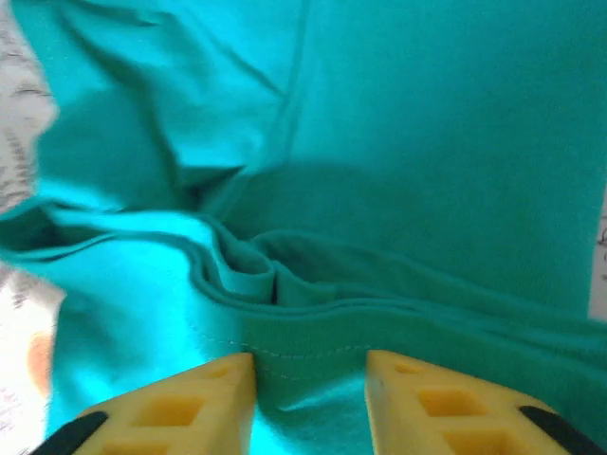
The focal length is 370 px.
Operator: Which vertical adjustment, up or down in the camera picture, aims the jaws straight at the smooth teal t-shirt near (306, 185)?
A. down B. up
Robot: B.
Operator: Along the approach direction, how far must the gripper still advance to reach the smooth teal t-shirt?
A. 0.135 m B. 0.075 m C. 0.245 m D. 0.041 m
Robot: D.
